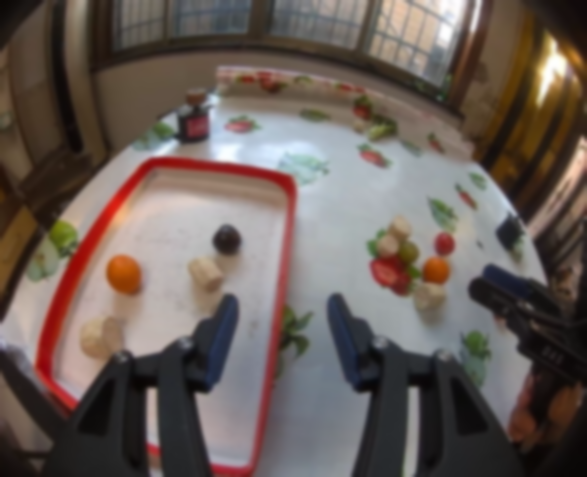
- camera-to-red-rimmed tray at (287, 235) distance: 0.22 m
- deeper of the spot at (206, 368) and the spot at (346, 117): the spot at (346, 117)
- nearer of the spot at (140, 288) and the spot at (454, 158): the spot at (140, 288)
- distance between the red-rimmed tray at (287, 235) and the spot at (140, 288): 0.15 m
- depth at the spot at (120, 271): 0.16 m
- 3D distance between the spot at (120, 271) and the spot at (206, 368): 0.14 m
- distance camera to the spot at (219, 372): 0.08 m
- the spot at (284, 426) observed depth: 0.13 m
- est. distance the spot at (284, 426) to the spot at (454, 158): 0.80 m
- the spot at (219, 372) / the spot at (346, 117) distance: 0.62 m
